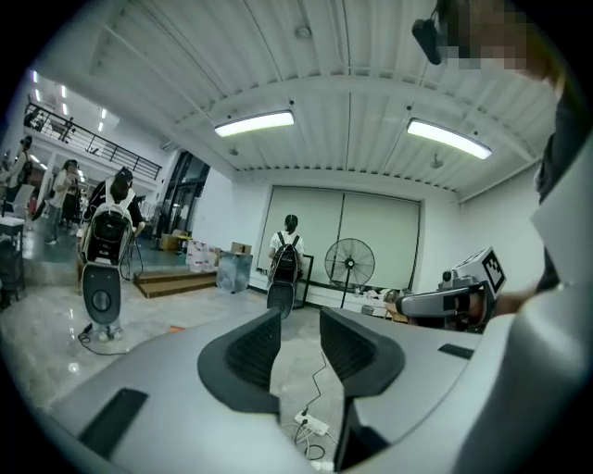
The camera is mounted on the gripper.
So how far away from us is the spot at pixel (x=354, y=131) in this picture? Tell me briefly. The depth of the spot at pixel (x=354, y=131) is 66.2 in.
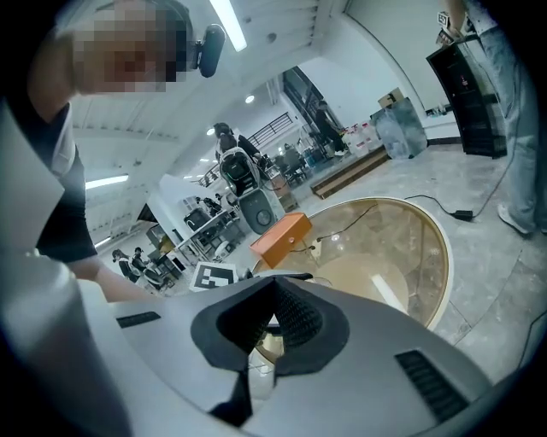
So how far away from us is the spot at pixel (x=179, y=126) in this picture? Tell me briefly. The depth of the spot at pixel (x=179, y=126) is 84.2 in.
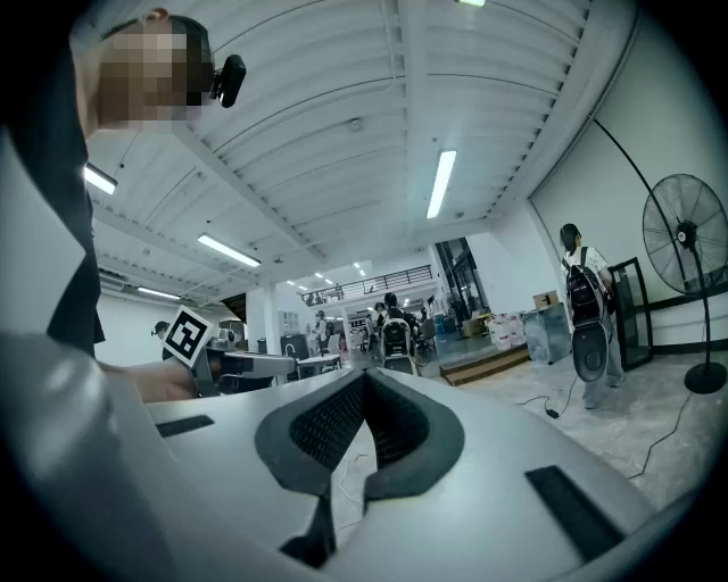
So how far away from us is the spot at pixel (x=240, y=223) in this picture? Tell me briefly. The depth of the spot at pixel (x=240, y=223) is 84.3 in.
